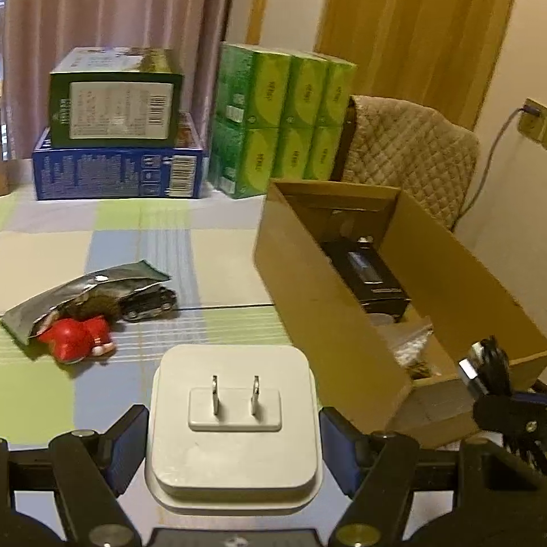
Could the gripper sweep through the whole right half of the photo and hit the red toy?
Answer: no
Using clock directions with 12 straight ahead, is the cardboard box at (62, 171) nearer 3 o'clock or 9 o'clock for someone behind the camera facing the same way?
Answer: 9 o'clock
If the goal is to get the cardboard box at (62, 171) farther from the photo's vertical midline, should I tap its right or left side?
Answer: right
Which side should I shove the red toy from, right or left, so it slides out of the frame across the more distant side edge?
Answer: left
